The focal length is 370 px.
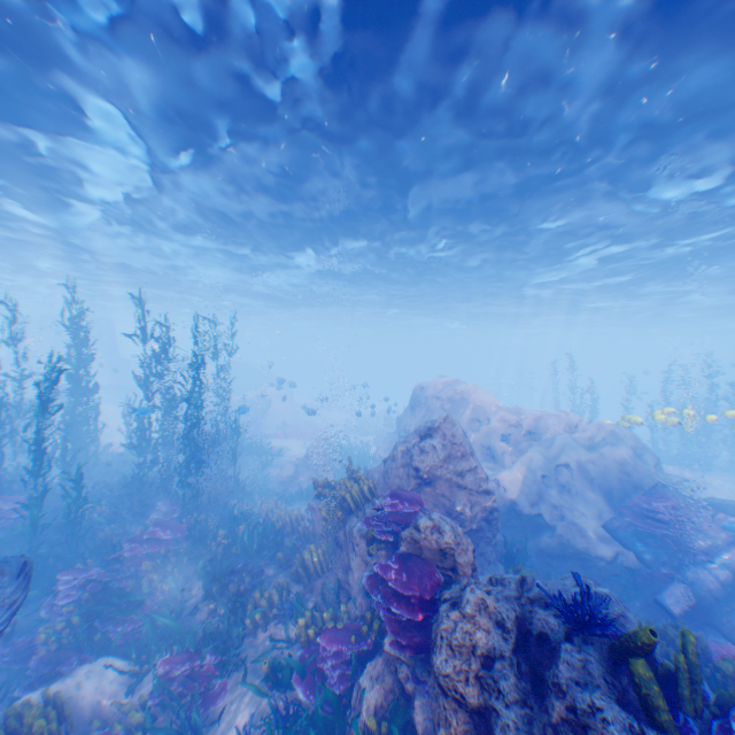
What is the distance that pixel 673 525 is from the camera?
35.2 ft

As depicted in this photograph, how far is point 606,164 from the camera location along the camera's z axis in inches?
461

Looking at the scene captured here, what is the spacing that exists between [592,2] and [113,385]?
141 ft

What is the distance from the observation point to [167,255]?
76.0 ft

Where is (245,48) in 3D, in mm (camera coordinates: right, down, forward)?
(-2640, -6880, 7934)

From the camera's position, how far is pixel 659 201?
14.0 meters

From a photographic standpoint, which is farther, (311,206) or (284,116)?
(311,206)

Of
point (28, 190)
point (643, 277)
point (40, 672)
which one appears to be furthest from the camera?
point (643, 277)

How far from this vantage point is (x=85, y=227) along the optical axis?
1889cm

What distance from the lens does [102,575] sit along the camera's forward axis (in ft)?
29.6

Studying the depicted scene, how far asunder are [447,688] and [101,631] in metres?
8.36

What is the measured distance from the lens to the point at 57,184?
47.0ft

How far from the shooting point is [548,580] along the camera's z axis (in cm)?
682

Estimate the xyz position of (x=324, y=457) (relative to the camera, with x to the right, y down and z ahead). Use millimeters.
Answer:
(-2294, 4803, 19578)

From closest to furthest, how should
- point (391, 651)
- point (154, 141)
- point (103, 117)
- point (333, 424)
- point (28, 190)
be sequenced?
point (391, 651) → point (103, 117) → point (154, 141) → point (28, 190) → point (333, 424)

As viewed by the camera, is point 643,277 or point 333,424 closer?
point 643,277

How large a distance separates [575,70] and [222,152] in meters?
9.98

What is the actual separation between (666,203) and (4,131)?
22732mm

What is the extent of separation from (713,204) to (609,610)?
53.4 feet

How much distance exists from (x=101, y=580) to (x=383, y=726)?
25.6 feet

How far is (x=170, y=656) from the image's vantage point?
675 cm

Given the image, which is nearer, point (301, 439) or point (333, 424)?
point (301, 439)

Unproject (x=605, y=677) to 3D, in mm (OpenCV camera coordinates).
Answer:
(2315, 3007, 3570)
